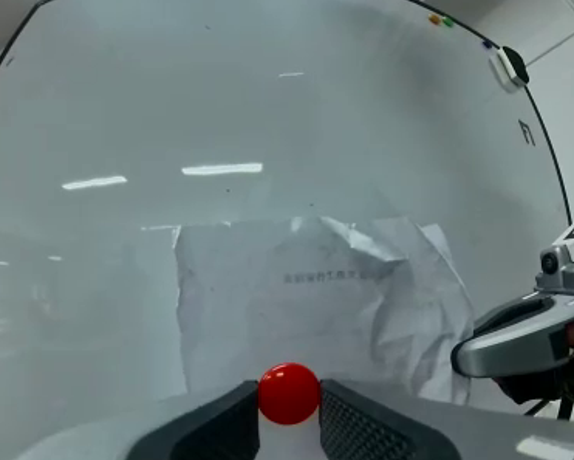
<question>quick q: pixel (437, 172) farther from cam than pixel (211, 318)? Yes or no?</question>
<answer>yes</answer>
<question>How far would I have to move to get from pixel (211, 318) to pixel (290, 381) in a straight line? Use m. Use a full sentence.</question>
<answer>The Euclidean distance from pixel (211, 318) to pixel (290, 381) measures 0.096 meters.</answer>
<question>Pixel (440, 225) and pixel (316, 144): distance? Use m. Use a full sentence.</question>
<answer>distance from pixel (440, 225) to pixel (316, 144) is roughly 0.179 meters</answer>
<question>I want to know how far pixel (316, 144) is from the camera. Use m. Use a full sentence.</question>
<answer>Measured from the camera, pixel (316, 144) is 0.256 meters away.</answer>
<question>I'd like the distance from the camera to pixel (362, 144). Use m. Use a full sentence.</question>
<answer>Seen from the camera, pixel (362, 144) lies at a depth of 0.267 meters.</answer>
